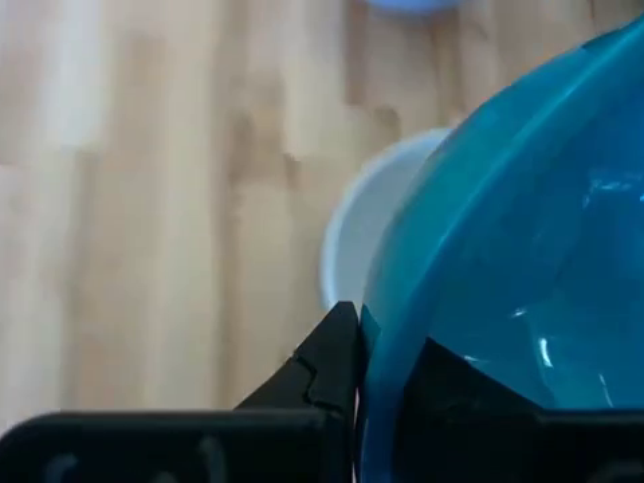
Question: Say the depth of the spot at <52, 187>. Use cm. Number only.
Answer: 30.3

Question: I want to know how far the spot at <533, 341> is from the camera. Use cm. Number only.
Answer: 12.6

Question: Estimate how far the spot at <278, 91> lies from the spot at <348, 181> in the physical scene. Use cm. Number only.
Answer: 8.9

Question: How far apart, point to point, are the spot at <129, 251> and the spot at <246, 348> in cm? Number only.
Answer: 10.6

